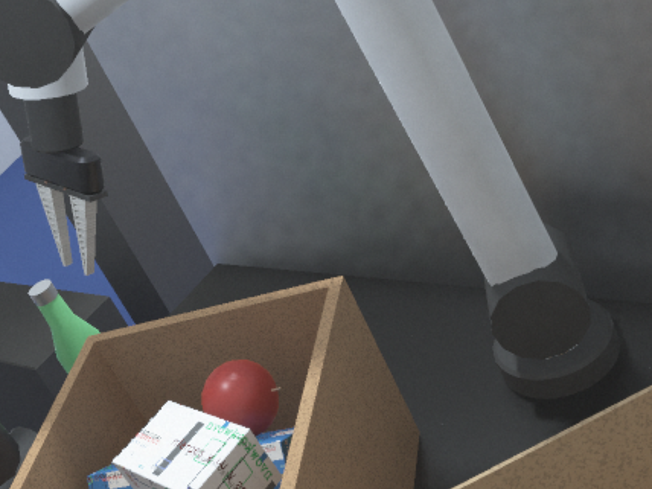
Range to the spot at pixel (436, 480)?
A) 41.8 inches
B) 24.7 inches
A

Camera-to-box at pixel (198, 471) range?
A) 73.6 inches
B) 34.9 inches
B

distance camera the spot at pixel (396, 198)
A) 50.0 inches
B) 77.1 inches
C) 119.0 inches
A

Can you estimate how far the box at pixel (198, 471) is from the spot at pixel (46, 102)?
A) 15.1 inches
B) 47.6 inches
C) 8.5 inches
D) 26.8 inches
A

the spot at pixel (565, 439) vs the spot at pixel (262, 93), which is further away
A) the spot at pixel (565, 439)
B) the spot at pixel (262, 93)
B

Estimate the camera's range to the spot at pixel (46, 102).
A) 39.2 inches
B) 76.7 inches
A

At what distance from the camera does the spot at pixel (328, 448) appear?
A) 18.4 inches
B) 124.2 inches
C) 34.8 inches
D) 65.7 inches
C

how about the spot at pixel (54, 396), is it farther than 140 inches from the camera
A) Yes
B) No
B

